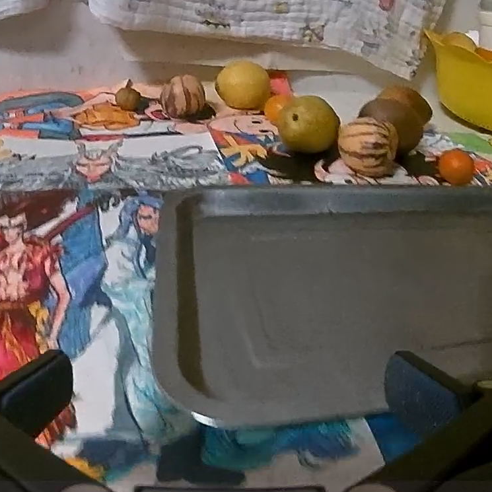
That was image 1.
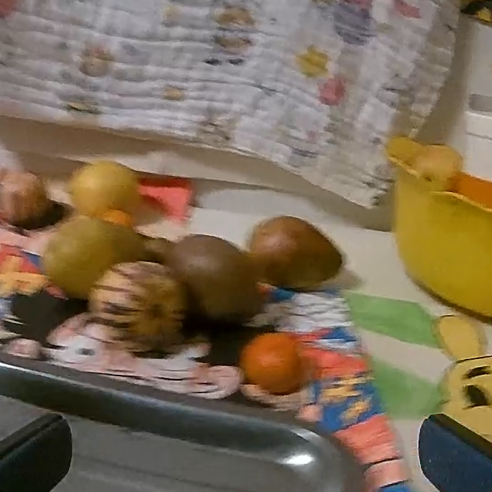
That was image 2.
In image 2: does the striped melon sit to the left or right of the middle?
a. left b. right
a.

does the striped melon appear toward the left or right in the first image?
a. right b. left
a.

